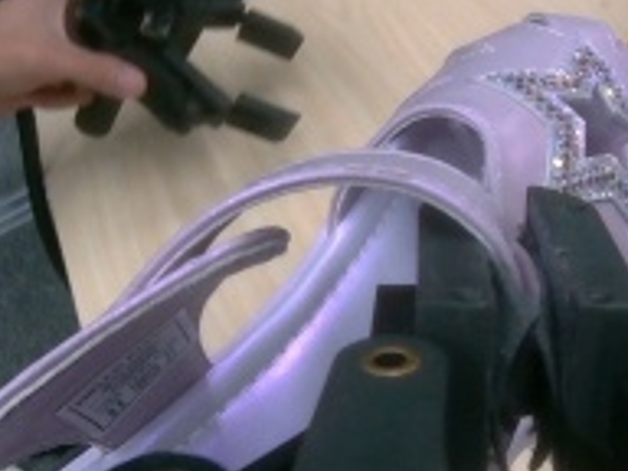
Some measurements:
1. In terms of depth, which comes first from the camera: pixel (371, 410) or pixel (286, 125)?
Pixel (371, 410).
2. Which sits closer to the camera, pixel (554, 322) or pixel (230, 390), in this frame?
Pixel (554, 322).
3. What's the distance between pixel (430, 423) and pixel (433, 394)?
Roughly 0.4 centimeters.
